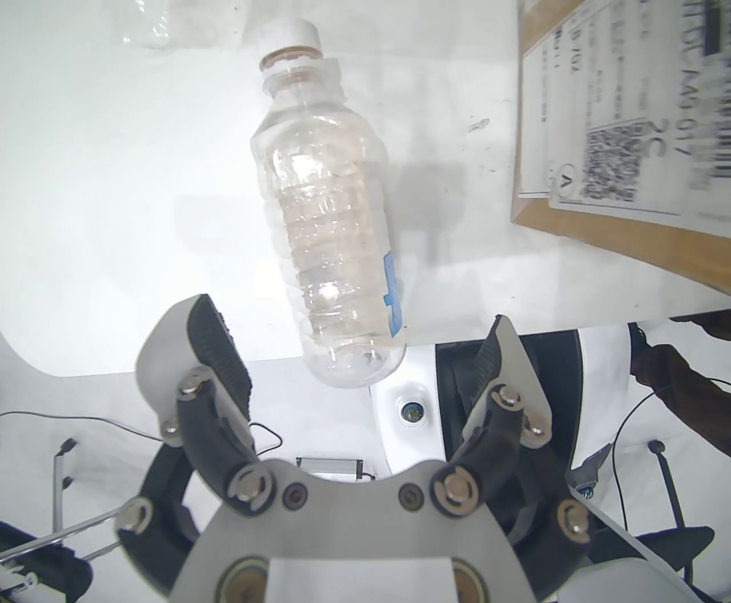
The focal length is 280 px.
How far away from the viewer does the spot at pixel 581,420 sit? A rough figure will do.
I'd say 59 cm.
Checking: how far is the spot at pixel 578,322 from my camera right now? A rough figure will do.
It's 21 cm away.
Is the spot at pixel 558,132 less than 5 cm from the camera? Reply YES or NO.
NO.
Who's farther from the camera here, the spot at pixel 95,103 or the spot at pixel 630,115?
The spot at pixel 95,103 is more distant.
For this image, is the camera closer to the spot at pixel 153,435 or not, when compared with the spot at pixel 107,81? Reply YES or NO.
NO.
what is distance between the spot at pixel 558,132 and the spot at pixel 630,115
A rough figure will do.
My estimate is 4 cm.
